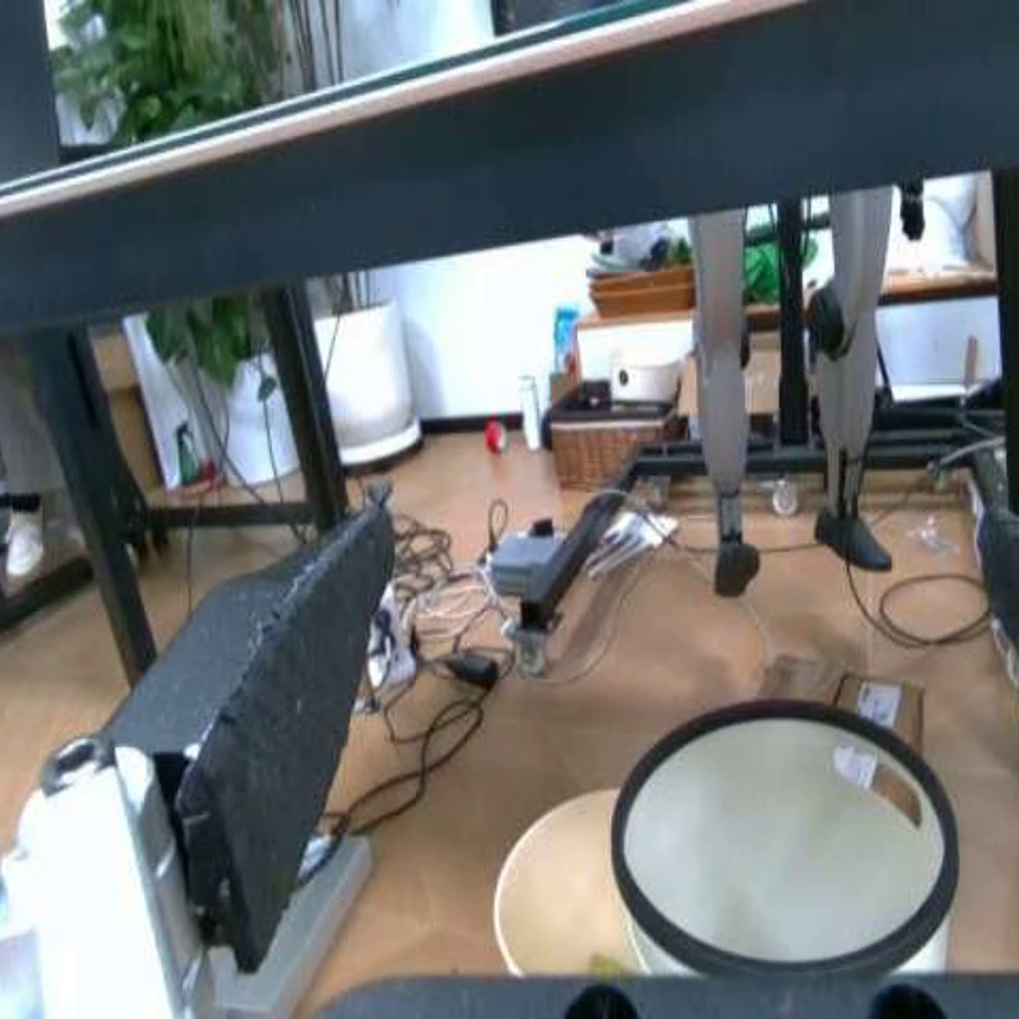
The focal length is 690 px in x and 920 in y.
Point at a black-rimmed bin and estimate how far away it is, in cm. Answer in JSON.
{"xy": [788, 841], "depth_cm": 58.5}
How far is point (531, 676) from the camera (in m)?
1.515
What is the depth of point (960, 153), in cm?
19.5
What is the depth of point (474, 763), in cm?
130.5
